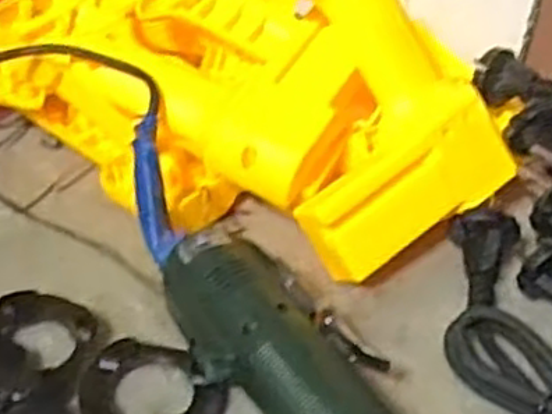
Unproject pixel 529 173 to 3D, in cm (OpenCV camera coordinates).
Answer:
(12.4, -1.7, 44.7)

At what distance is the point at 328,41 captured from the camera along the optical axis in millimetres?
449

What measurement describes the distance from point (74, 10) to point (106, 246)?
151 millimetres

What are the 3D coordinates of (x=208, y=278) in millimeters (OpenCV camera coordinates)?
(-29, 31, 387)

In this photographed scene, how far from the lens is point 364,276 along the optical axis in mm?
424

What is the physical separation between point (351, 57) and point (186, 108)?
8.7 cm

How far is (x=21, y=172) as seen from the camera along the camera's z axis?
19.63 inches

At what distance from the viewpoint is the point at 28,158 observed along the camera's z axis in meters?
0.51

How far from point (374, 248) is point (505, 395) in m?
0.09

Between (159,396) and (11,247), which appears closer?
(159,396)

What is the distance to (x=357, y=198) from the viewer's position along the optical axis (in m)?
0.42

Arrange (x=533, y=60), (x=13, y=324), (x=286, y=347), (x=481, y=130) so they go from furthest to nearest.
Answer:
(x=533, y=60), (x=481, y=130), (x=13, y=324), (x=286, y=347)

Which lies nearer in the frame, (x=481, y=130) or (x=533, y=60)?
(x=481, y=130)

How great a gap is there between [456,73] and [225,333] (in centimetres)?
23.0

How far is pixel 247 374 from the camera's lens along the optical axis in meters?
0.36

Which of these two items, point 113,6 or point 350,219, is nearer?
point 350,219

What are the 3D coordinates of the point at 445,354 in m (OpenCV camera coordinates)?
(0.075, 0.066, 0.407)

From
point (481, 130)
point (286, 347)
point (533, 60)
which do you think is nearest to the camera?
point (286, 347)

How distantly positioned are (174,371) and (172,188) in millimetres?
119

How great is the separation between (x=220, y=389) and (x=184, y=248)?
6.4 cm

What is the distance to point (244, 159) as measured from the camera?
1.414 ft

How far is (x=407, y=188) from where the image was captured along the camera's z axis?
0.43 meters

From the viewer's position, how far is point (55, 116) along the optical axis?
0.51 meters
